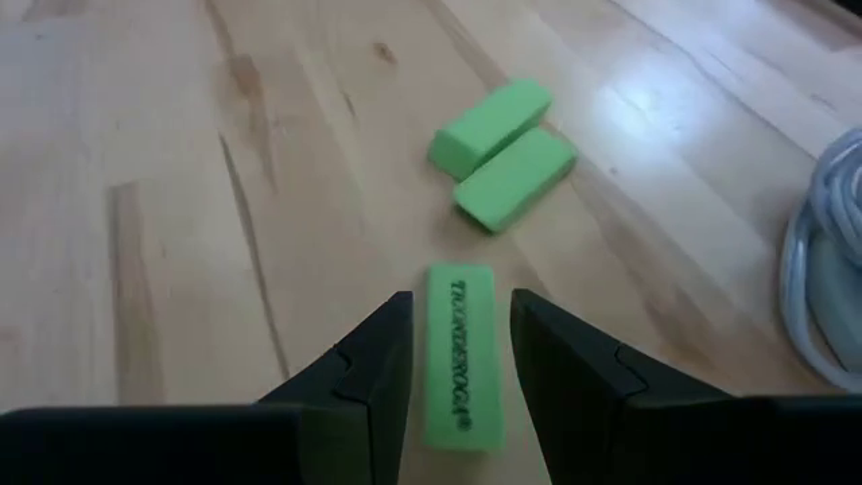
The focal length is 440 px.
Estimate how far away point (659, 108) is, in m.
0.20
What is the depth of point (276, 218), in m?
0.15
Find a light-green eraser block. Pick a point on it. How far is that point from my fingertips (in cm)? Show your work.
Where the fingertips would meet: at (471, 313), depth ≈ 10.9 cm
Light-green eraser block: at (521, 173), depth ≈ 15.8 cm
Ahead = object depth - fingertip depth = 15.8 - 10.9 = 4.9 cm
Right of the fingertips ≈ 2.3 cm
Down from the fingertips ≈ -4.2 cm
Total distance = √(ahead² + right² + down²) = √(4.9² + 2.3² + (-4.2)²) = 6.9 cm
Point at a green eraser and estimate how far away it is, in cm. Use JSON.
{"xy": [474, 136], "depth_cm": 16.7}
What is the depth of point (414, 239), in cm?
15.2
